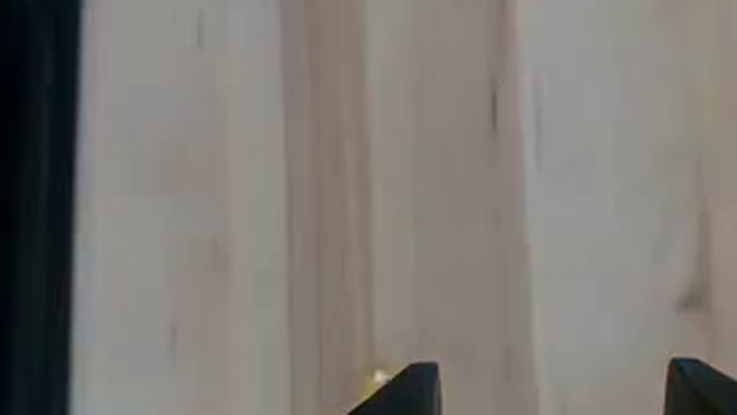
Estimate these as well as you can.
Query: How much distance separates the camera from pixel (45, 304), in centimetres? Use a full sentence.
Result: The distance between the lens and pixel (45, 304) is 25.4 cm.
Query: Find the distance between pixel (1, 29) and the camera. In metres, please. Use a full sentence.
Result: Along the camera's viewing axis, pixel (1, 29) is 0.284 m out.
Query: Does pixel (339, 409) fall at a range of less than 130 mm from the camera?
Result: No.
